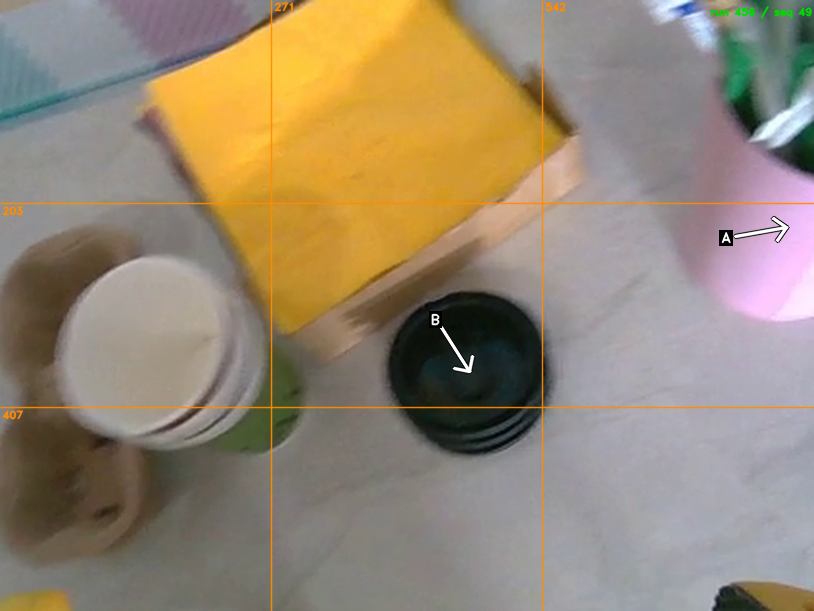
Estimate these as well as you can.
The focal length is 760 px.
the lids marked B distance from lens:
42.9 centimeters
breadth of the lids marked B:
8.7 centimeters
